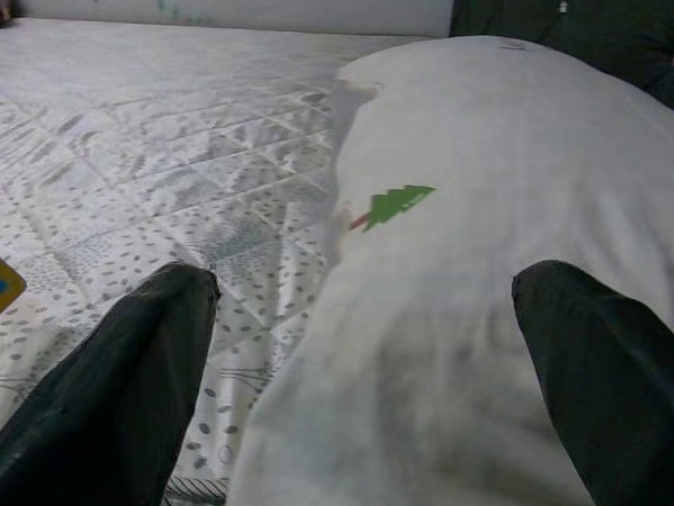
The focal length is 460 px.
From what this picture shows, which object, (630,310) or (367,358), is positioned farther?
(367,358)

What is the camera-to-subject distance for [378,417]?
0.746 feet

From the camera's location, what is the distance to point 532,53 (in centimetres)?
42.4

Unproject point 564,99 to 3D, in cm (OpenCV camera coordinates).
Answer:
(16.0, -10.8, 32.5)

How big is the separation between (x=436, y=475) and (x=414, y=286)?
0.092m

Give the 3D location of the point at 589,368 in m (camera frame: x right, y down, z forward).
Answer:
(0.042, 0.019, 0.076)

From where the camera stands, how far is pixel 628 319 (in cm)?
7.2

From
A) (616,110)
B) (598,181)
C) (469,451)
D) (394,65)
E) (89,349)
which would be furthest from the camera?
(394,65)

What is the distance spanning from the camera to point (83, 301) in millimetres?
380

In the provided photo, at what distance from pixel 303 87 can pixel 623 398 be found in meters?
0.900

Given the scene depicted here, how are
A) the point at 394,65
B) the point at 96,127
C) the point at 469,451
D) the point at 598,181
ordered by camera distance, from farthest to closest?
the point at 96,127
the point at 394,65
the point at 598,181
the point at 469,451

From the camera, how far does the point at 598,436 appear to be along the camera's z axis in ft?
0.246

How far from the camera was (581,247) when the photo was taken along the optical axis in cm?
22.7

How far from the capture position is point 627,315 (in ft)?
0.238

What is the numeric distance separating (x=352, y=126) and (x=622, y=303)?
37.7 centimetres

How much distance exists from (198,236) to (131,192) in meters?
0.130

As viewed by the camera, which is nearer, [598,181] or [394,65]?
[598,181]

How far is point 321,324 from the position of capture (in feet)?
0.824

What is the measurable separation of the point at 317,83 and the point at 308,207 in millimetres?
483

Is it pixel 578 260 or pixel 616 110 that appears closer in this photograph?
pixel 578 260

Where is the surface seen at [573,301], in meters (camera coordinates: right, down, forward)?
(0.041, 0.009, 0.081)

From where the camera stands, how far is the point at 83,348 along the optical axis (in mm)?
66

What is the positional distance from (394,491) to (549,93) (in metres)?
0.285
